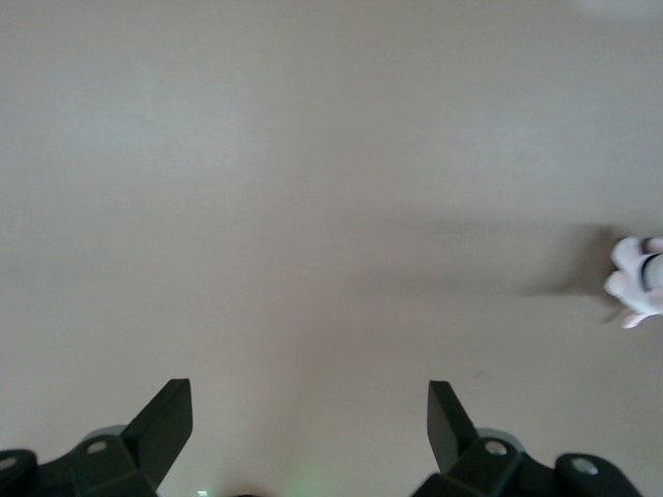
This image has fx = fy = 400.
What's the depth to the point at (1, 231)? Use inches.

23 in.

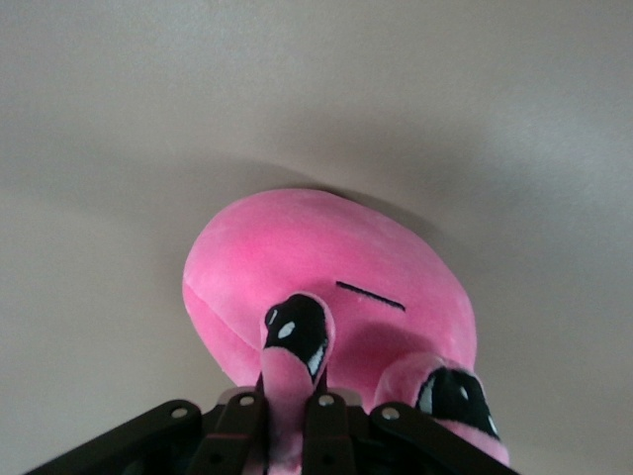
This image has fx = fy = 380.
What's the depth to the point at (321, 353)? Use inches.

5 in.

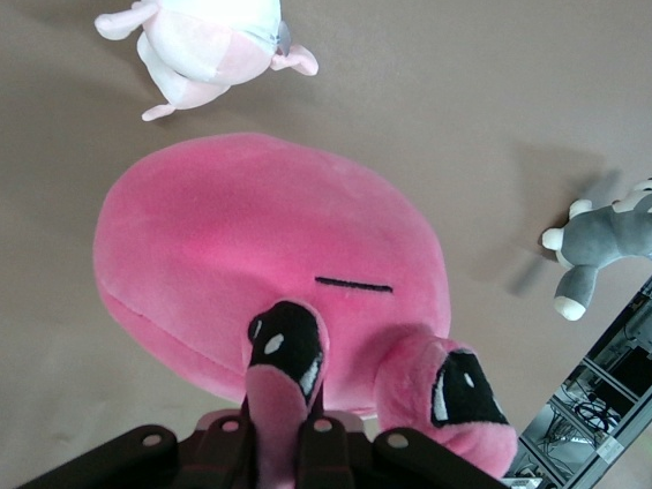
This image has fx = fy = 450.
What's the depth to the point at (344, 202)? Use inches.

7 in.

